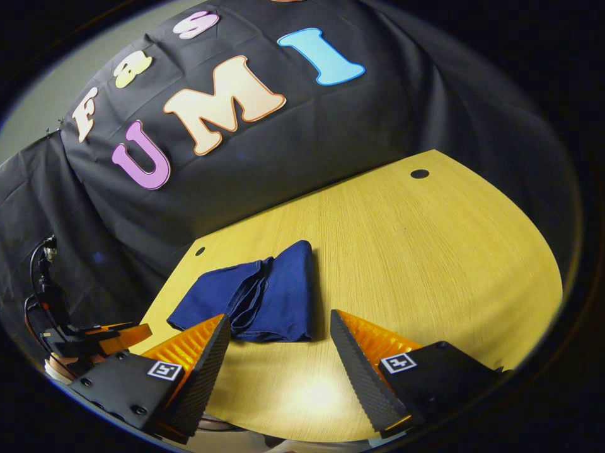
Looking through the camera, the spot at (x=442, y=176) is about 0.442 m away.
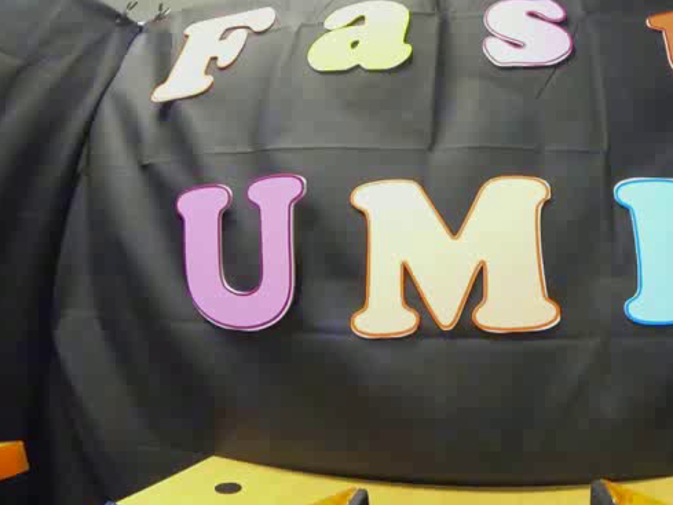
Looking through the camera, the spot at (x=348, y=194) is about 0.803 m away.
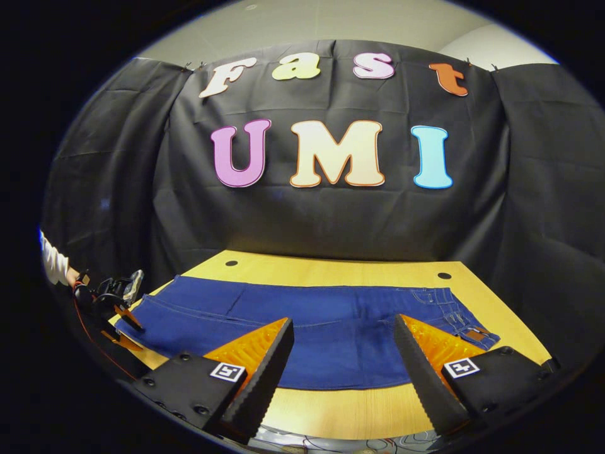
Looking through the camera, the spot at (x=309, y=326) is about 0.407 m away.
